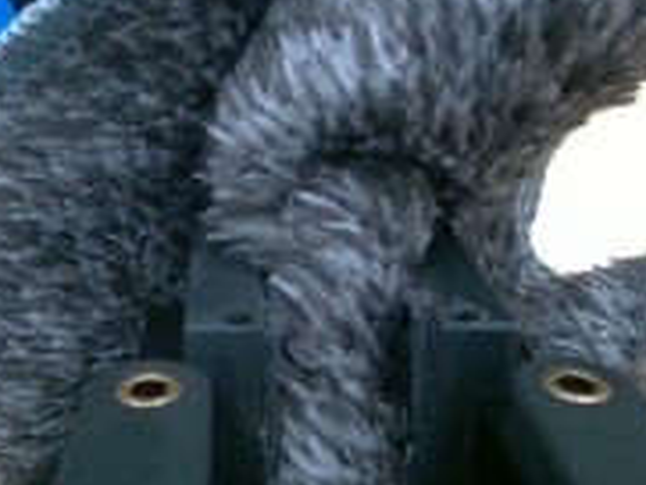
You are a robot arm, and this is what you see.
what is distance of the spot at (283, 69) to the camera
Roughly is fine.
Around 8 cm
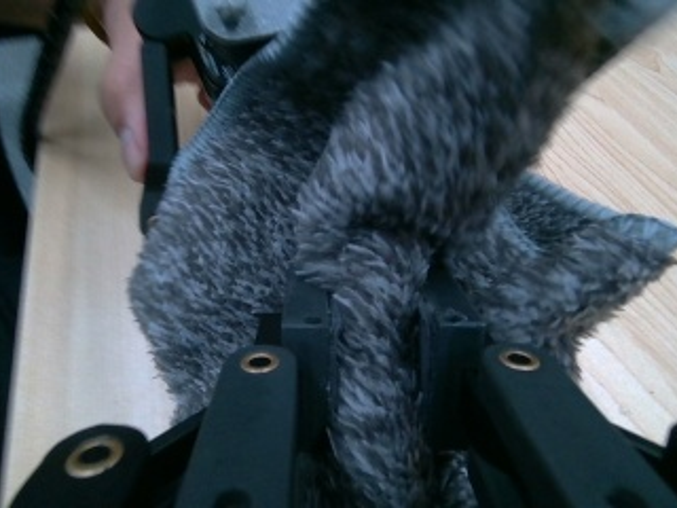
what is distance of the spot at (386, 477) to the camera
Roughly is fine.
Around 8 cm
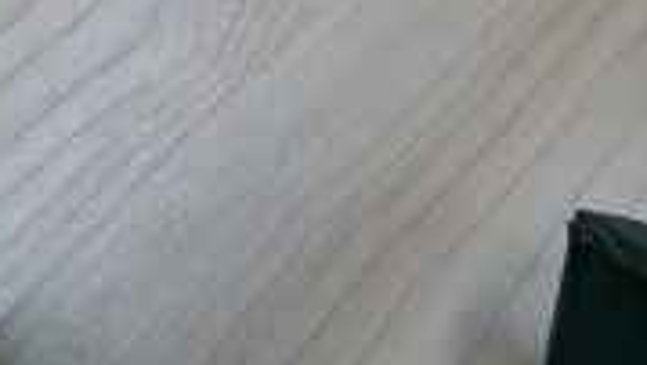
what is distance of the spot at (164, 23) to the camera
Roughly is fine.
Around 13 cm
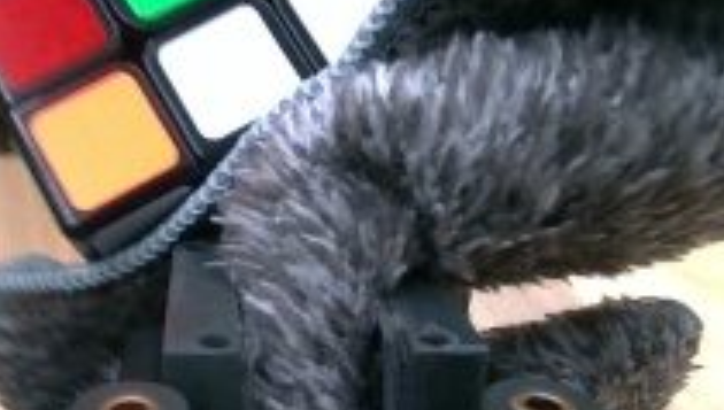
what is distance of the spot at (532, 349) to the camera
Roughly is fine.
Around 10 cm
